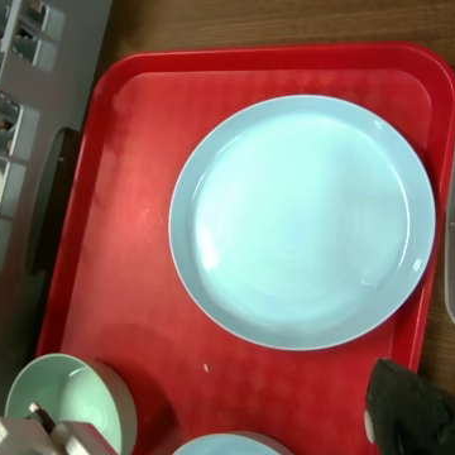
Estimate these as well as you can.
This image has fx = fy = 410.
Up-down offset from the TCP line to the red tray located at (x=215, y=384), per the wrist camera? Answer in a sentence. Answer: Offset is 174 mm down.
For alignment with the light-blue plate located at (x=302, y=215), is a left correction of the hand required? True or false? Answer: False.
Left/right offset of the red tray with respect to the end effector? Tell me briefly. Answer: Roughly 34 mm right.
Project the fingertip-to-light-blue plate located at (x=302, y=215) vector onto the approach axis: how long is it? Tell me briefly. Answer: 211 mm.
How far to go forward till I'm level with the red tray? Tell me briefly. Answer: Around 168 mm forward.
